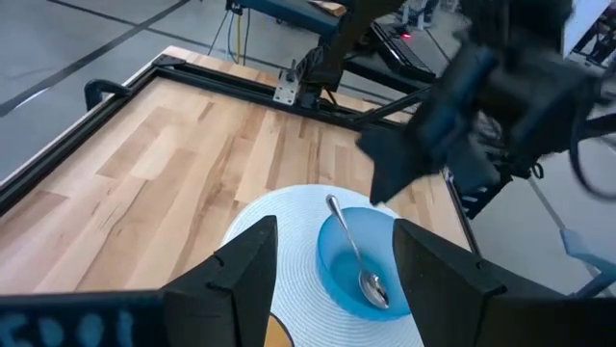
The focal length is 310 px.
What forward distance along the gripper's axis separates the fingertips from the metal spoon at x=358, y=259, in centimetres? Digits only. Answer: 32.8
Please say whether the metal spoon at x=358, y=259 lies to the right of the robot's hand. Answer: Yes.
